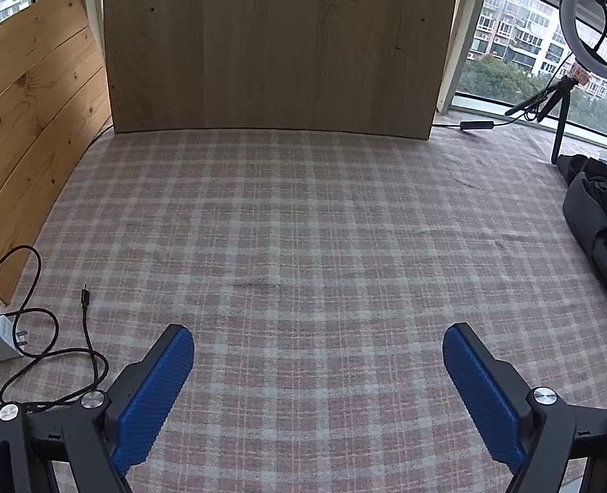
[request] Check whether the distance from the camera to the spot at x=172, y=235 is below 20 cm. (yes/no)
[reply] No.
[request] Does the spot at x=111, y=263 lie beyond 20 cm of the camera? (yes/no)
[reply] Yes.
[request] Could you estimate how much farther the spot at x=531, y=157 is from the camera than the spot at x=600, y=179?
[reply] 12.1 cm.
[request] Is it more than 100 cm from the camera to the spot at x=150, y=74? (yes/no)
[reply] No.
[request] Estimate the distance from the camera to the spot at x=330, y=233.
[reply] 41.0 cm.
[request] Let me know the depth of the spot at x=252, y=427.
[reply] 26.8 cm.
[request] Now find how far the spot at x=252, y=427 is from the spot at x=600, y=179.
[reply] 70.0 cm.
